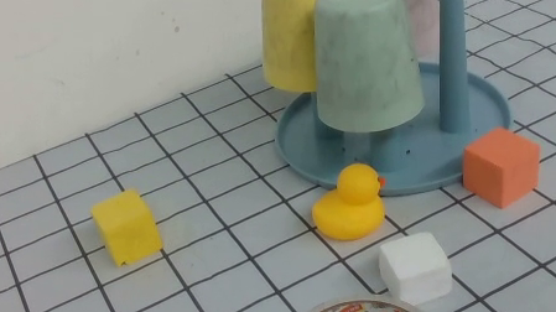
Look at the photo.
the yellow cube at <124, 219> width (real) (m)	0.036
object width the yellow duck at <349, 213> (m)	0.053
the yellow duck at <349, 213> distance from lens (m)	0.501
